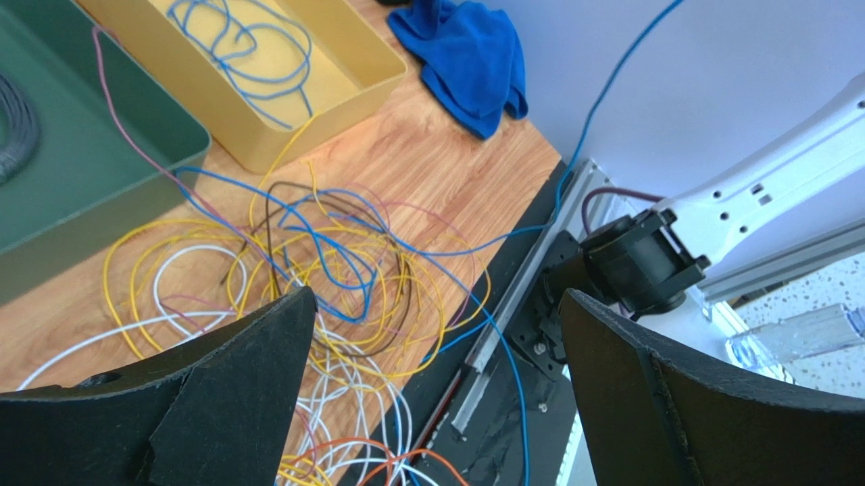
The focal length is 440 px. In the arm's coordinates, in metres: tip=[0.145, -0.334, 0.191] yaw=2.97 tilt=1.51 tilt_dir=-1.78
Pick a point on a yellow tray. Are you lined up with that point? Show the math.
Yellow tray: pixel (359, 68)
Spot straight below the gripper: (280, 417)
Error right in the image ≈ -0.003 m
Error up in the image ≈ 0.335 m
Image right, in the arm's axes = (cos(yaw), sin(yaw)) = (cos(2.97), sin(2.97)) = (-0.985, 0.171)
Image up, in the arm's axes = (-sin(yaw), cos(yaw)) = (-0.171, -0.985)
Move = error right × image right + error up × image up = -0.003 × (-0.985, 0.171) + 0.335 × (-0.171, -0.985) = (-0.054, -0.330) m
Target = tip + move = (0.145, -0.334) + (-0.054, -0.330) = (0.091, -0.664) m
Distance to move = √((-0.054)² + (-0.330)²) = 0.334 m
Lined up (within 0.02 m)? 0.334 ≥ 0.02, so no
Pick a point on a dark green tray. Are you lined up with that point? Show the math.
Dark green tray: pixel (73, 174)
Spot straight below the gripper: (280, 417)
Error right in the image ≈ -0.157 m
Error up in the image ≈ 0.118 m
Image right, in the arm's axes = (cos(yaw), sin(yaw)) = (cos(2.97), sin(2.97)) = (-0.985, 0.171)
Image up, in the arm's axes = (-sin(yaw), cos(yaw)) = (-0.171, -0.985)
Move = error right × image right + error up × image up = -0.157 × (-0.985, 0.171) + 0.118 × (-0.171, -0.985) = (0.134, -0.143) m
Target = tip + move = (0.145, -0.334) + (0.134, -0.143) = (0.279, -0.477) m
Distance to move = √(0.134² + (-0.143)²) = 0.196 m
Lined up (within 0.02 m)? 0.196 ≥ 0.02, so no
